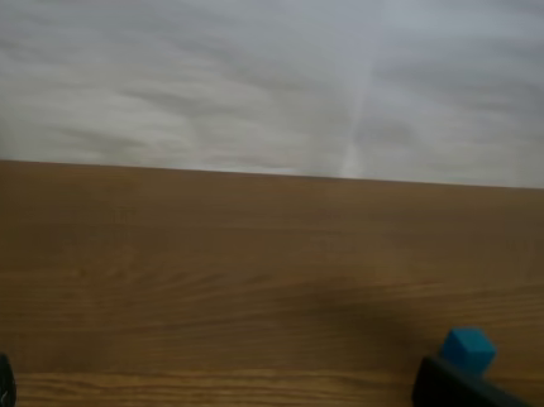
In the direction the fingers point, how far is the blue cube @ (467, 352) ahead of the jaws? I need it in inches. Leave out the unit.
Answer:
7.3
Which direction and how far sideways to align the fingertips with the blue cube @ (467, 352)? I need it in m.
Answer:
0.189 right
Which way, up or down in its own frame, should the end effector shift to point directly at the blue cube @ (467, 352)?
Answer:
down
